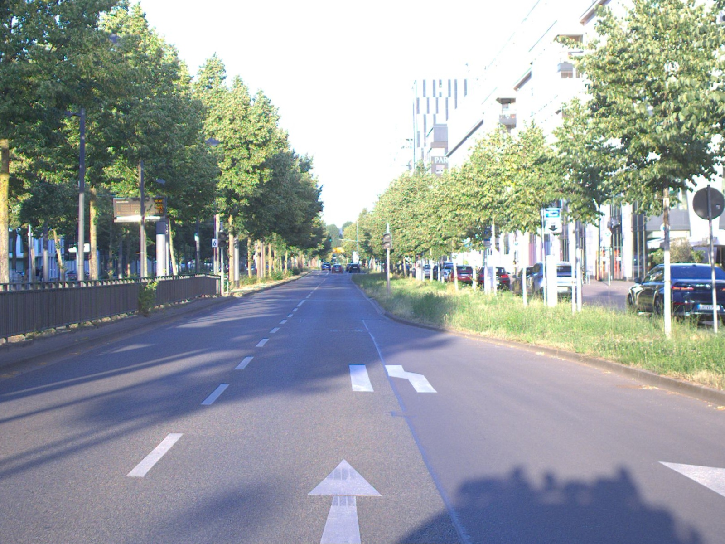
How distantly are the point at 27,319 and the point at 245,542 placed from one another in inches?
679

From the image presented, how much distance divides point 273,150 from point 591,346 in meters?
49.8

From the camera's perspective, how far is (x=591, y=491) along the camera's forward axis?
11188mm

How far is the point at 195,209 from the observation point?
57504 millimetres

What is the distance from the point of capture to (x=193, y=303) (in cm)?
5162

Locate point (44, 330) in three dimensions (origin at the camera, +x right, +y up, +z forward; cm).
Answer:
(-546, -100, 2657)

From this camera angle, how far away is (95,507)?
997 cm

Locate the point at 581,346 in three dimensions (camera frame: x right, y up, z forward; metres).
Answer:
(3.82, -1.29, 27.17)

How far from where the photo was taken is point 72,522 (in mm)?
9393

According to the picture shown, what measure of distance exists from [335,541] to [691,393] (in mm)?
11732

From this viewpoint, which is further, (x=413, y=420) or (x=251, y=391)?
(x=251, y=391)

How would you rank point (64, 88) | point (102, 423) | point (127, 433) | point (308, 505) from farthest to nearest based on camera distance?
point (64, 88), point (102, 423), point (127, 433), point (308, 505)

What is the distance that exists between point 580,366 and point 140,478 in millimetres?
14567

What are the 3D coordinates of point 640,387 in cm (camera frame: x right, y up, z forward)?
(377, -156, 2114)

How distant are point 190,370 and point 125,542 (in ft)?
47.0

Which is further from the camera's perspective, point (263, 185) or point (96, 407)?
point (263, 185)

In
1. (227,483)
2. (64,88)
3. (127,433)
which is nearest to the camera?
(227,483)

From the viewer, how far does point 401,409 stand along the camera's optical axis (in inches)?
688

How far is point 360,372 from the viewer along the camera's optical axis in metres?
23.1

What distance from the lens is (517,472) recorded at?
1204cm

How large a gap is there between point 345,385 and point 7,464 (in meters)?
9.07

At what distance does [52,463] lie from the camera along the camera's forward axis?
39.9 ft

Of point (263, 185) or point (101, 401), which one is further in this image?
point (263, 185)
